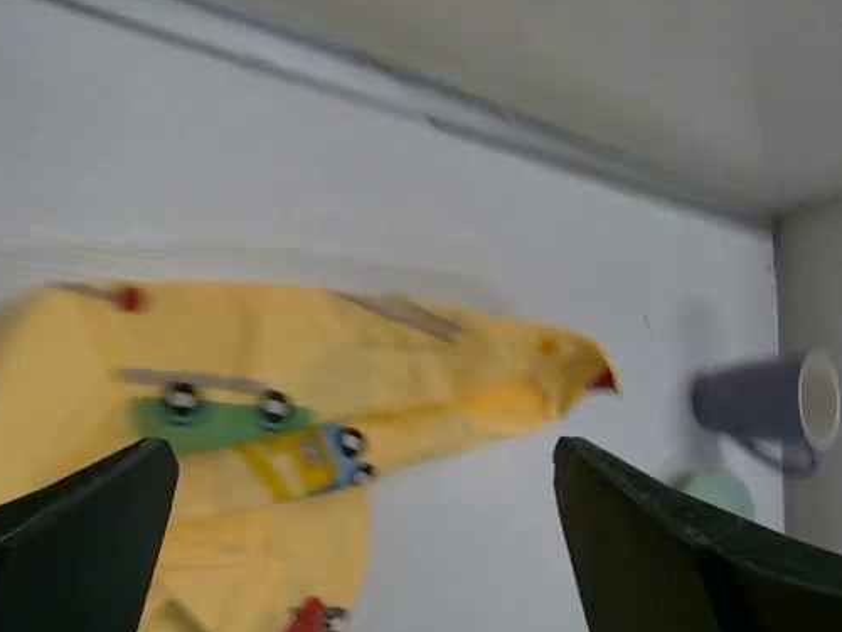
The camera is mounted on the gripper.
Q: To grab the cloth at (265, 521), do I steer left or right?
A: Left.
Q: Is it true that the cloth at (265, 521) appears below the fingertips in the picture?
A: Yes.
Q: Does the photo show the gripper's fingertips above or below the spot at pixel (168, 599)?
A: Above.
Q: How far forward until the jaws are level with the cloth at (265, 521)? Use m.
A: About 0.078 metres.
